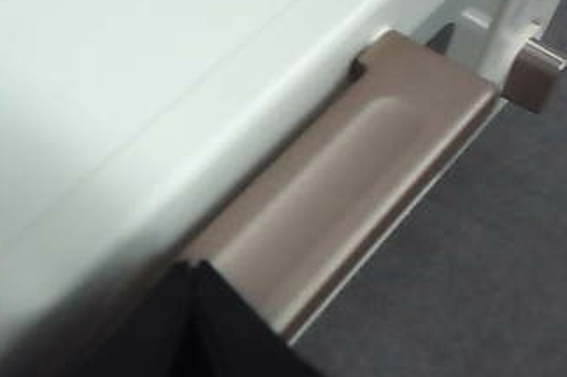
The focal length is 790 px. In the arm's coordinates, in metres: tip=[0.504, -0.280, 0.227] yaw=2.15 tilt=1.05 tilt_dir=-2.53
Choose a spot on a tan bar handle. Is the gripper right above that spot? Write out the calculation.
Tan bar handle: at (351, 170)
Spot straight below the gripper: (196, 320)
Gap right in the picture ≈ 0.030 m
Gap up in the picture ≈ 0.034 m
Picture right, in the arm's axes = (cos(yaw), sin(yaw)) = (cos(2.15), sin(2.15)) = (-0.547, 0.837)
Picture up, in the arm's axes = (-sin(yaw), cos(yaw)) = (-0.837, -0.547)
Move = gap right × picture right + gap up × picture up = 0.030 × (-0.547, 0.837) + 0.034 × (-0.837, -0.547) = (-0.045, 0.007) m
Goal = tip + move = (0.504, -0.280) + (-0.045, 0.007) = (0.459, -0.273) m
Length of the move = √((-0.045)² + 0.007²) = 0.046 m
Lined up (within 0.02 m)? 0.046 ≥ 0.02, so no
